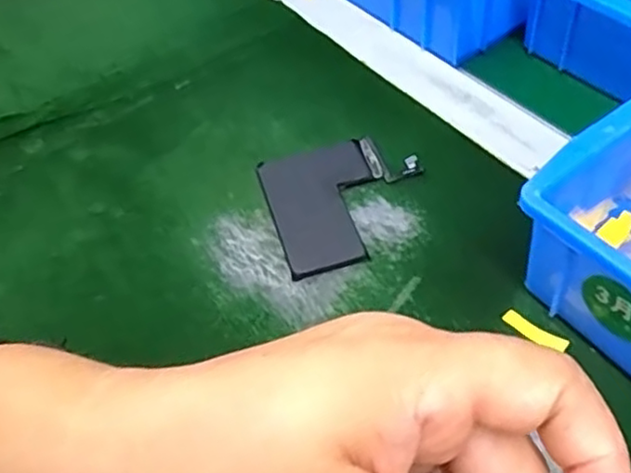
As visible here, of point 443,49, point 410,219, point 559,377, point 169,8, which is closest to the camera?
point 559,377

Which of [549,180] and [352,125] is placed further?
[352,125]

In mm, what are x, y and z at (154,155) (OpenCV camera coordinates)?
(-89, -46, 375)

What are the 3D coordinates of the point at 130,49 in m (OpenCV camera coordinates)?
(-0.120, -0.122, 0.434)

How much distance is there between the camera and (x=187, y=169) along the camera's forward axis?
0.368 metres

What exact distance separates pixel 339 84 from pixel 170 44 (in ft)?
0.391

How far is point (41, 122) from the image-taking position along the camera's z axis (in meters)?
0.395

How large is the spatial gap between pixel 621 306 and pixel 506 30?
225mm

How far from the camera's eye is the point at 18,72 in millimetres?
437

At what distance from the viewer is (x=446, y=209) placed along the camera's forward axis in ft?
1.091

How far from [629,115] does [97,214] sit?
10.20 inches

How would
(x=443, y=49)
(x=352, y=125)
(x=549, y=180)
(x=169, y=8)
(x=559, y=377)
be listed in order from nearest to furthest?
1. (x=559, y=377)
2. (x=549, y=180)
3. (x=352, y=125)
4. (x=443, y=49)
5. (x=169, y=8)

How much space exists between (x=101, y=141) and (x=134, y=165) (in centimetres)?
3.0

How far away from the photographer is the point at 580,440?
0.149 metres

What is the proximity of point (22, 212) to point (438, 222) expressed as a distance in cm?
21.1

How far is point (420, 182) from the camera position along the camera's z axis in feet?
1.124

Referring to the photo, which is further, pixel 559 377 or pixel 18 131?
pixel 18 131

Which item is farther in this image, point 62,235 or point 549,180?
point 62,235

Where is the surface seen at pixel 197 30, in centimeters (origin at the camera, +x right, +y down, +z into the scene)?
(-7.8, -13.7, 43.9)

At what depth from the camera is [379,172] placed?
1.133 ft

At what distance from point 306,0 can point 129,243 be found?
0.770ft

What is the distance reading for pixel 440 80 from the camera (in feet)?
1.280

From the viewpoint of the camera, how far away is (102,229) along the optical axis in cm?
34.5
